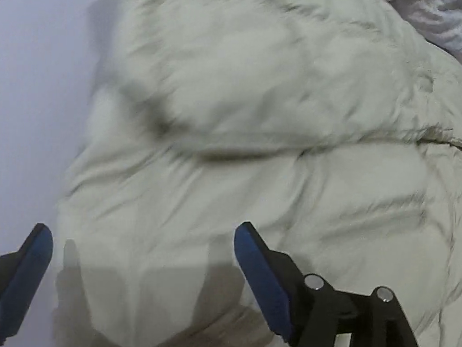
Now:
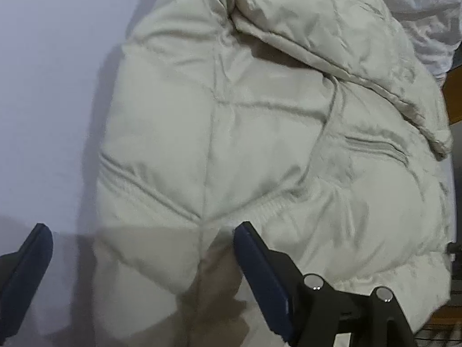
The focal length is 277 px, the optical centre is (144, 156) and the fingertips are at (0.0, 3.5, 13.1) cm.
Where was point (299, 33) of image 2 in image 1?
[247, 126]
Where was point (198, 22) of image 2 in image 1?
[122, 157]
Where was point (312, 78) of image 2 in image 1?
[279, 170]
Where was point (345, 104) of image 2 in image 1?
[324, 189]
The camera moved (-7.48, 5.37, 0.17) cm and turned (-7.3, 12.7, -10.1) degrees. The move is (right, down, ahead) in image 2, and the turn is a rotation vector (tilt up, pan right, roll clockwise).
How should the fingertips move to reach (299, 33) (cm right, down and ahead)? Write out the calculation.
Same point in image 1: (247, 126)
Lens distortion: too large to triangulate
Estimated depth ≈ 15.3 cm
Right of the camera ≈ 10.5 cm
Down from the camera ≈ -8.4 cm
Offset = (right, down, depth) − fingertips = (10.5, -8.4, 15.3) − (0.0, 3.5, 13.1) = (10.5, -11.9, 2.2) cm
Would closing now pinch that exact spot? no
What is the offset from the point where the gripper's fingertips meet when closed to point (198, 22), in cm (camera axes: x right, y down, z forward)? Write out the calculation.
Same point in image 1: (122, 157)
Lens distortion: significant, but it mostly cancels in the depth
Without the rotation = (122, 157) rotated by (7.3, -12.7, 10.1) degrees = (61, 111)
Parallax in x = 61 − 198 = -137 px
Pixels from centre = 61 − 144 = -83 px
Depth = (focal length × move right − pixels from centre × move ahead) / parallax = (277 × (-7.48) − (-83) × 0.17) / (-137) = (-2071.96 − (-14.11)) / (-137) = -2057.85 / (-137) = 15.0 cm
Right of the camera ≈ 3.2 cm
Down from the camera ≈ -8.0 cm
Offset = (right, down, depth) − fingertips = (3.2, -8.0, 15.0) − (0.0, 3.5, 13.1) = (3.2, -11.5, 1.9) cm
Would closing now pinch that exact spot? no
